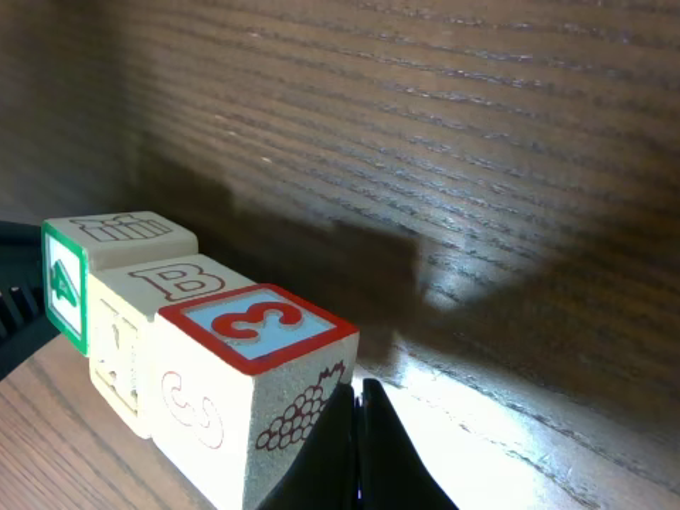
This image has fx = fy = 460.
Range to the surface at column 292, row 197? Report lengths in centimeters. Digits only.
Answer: 12.3
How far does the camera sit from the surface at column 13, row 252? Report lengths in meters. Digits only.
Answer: 0.134
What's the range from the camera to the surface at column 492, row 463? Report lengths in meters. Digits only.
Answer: 0.107
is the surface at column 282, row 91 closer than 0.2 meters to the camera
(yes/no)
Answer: Yes.
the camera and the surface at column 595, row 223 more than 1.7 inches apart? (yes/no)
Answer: Yes.
